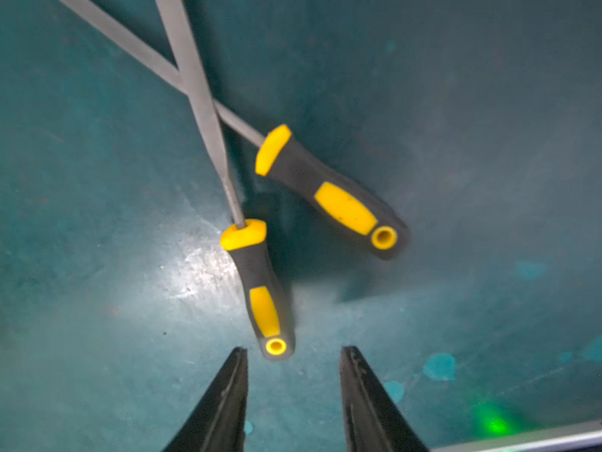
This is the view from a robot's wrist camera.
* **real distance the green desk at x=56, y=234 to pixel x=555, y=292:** 0.22 m
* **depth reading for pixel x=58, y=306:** 0.11 m
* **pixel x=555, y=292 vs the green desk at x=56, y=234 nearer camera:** The green desk at x=56, y=234
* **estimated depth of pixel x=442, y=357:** 0.14 m
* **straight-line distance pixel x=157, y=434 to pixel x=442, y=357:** 0.17 m
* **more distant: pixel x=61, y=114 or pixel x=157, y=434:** Pixel x=157, y=434
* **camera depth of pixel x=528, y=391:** 0.15 m
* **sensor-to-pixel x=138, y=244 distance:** 0.10 m
